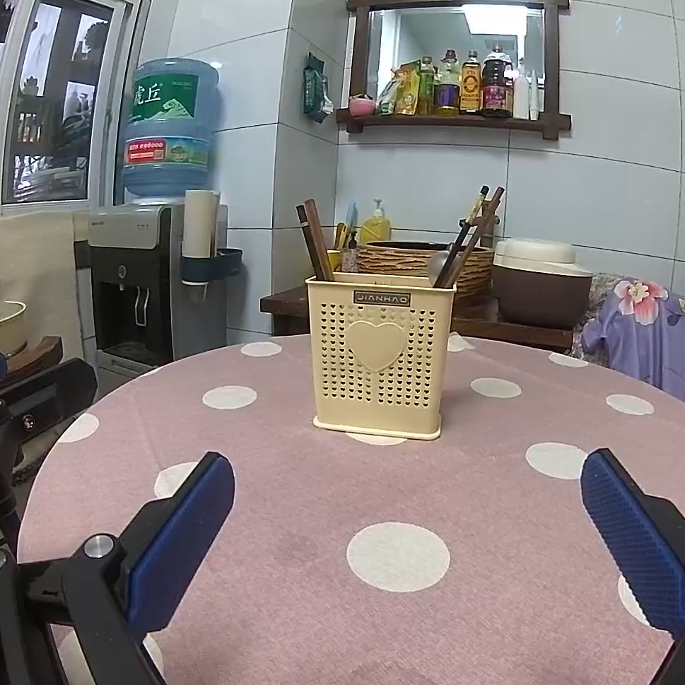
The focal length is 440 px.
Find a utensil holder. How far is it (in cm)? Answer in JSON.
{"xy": [381, 331], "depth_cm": 40.8}
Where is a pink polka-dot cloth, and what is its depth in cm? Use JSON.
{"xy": [373, 586], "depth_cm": 23.8}
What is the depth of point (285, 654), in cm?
17.9
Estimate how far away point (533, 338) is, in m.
0.951
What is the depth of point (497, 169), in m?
1.327
